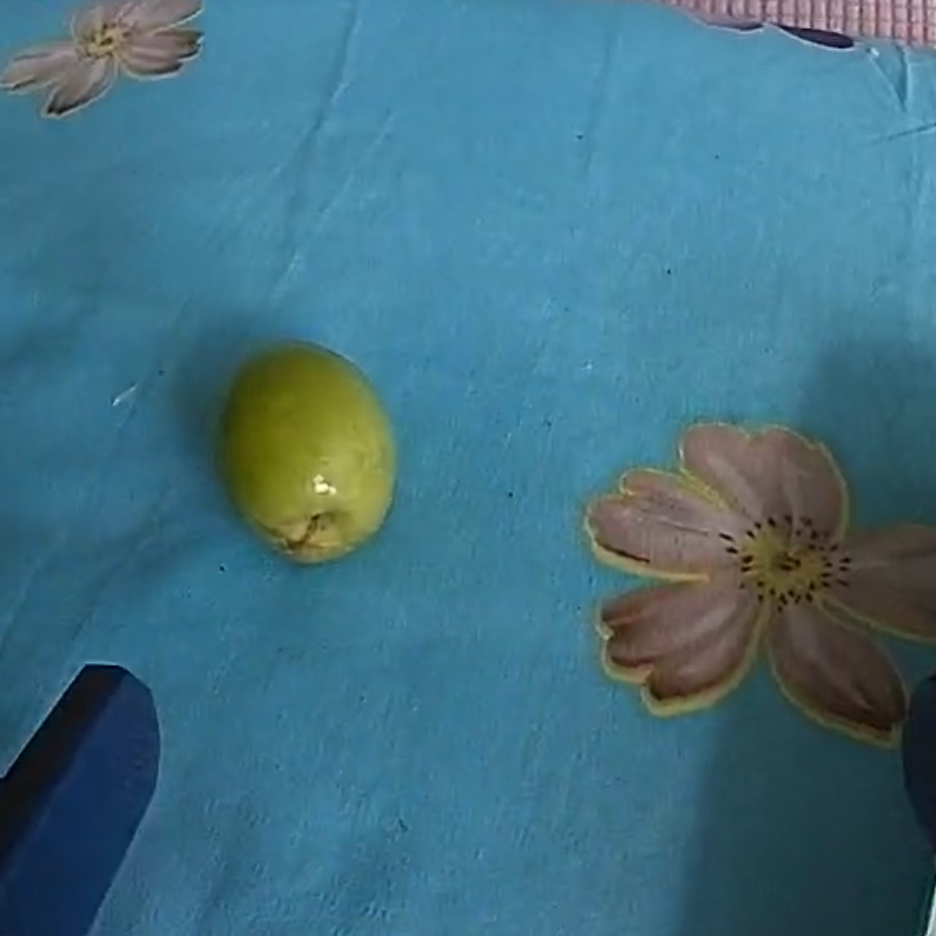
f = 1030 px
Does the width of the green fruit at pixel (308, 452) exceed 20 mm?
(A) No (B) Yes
B
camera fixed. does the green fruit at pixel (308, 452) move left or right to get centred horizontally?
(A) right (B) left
A
